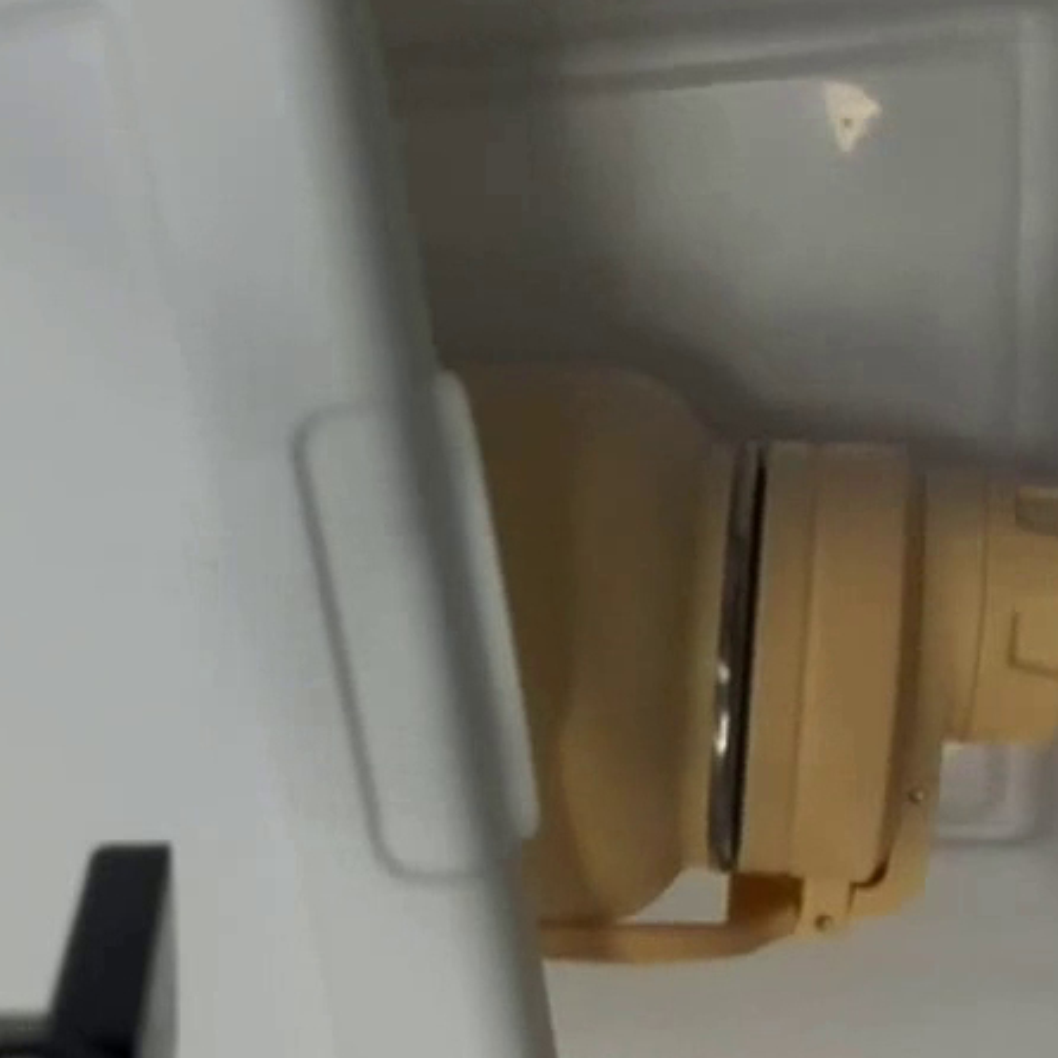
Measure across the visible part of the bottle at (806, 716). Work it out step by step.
Real span ≈ 7.2 cm
Endpoints: (773, 443), (832, 928)
Span in the image = √((832 - 773)² + (928 - 443)²) = 489 px
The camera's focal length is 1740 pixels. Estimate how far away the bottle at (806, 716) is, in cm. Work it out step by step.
Distance = focal length · real span / span in the image = 1740 · 7.2 / 489 = 25.6 cm
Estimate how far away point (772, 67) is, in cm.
28.3
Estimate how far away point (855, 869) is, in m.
0.246
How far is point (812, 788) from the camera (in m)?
0.241
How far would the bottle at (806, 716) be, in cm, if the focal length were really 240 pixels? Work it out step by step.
Distance = focal length · real span / span in the image = 240 · 7.2 / 489 = 3.5 cm
